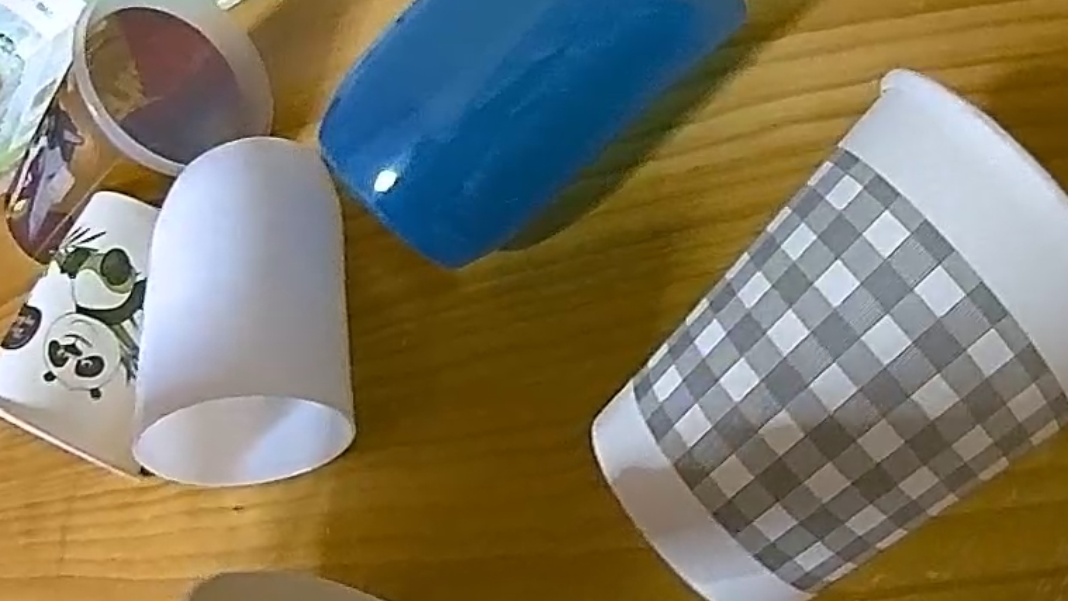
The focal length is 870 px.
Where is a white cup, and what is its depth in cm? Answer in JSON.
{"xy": [923, 317], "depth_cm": 12.2}
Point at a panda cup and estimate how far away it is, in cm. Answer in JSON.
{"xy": [64, 368], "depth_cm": 23.2}
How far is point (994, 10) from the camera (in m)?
0.197
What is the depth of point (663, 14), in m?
0.188
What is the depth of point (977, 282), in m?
0.118
